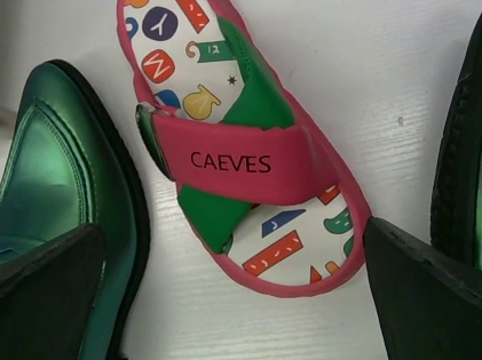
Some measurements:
- What lateral offset separates the flip-flop at column 270, row 198 from the gripper's fingertips?
- 1.7 cm right
- What is the distance between the camera and the flip-flop at column 270, row 198?
- 24.1 cm
- How much does the wrist need to advance for the fingertips to be even with the loafer at column 71, row 176?
- 11.5 cm
